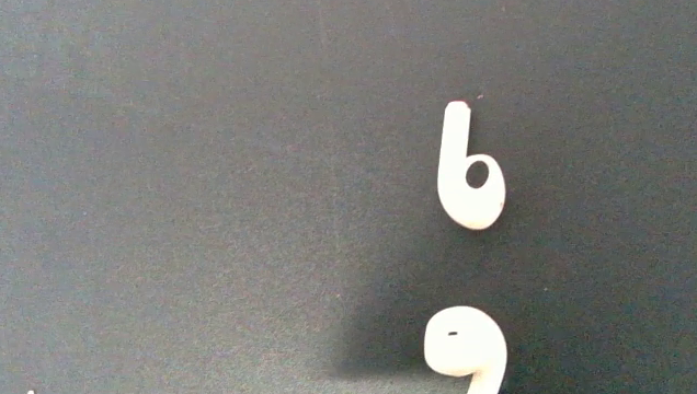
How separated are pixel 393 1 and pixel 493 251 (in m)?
0.073

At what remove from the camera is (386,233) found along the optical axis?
4.92 inches

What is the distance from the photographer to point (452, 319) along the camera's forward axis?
11.3 centimetres

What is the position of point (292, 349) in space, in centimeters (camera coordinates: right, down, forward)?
(-1.5, 4.2, 13.3)

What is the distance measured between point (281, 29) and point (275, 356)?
95 millimetres

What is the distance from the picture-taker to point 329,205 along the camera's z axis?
0.433ft

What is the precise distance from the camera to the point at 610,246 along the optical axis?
104 millimetres

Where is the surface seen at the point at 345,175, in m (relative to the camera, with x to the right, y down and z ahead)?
(0.000, -0.006, 0.131)

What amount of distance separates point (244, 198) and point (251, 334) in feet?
0.128

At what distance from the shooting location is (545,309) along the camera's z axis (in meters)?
0.109

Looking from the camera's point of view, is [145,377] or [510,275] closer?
[510,275]

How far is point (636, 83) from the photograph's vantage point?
10.4 centimetres

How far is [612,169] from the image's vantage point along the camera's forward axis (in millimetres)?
105

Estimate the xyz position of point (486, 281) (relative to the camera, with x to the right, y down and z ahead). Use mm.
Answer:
(34, 21, 114)

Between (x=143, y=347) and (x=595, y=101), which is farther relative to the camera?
(x=143, y=347)

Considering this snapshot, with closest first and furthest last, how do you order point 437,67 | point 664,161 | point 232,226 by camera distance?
point 664,161
point 437,67
point 232,226

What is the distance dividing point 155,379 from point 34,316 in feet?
0.186

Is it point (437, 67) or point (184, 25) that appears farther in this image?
point (184, 25)

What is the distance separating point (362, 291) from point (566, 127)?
0.066 m

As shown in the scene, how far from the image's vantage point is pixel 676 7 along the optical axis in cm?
10.2

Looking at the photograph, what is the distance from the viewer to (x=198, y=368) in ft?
0.473

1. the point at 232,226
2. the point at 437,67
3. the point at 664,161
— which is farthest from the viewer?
the point at 232,226

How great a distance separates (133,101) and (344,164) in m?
0.082
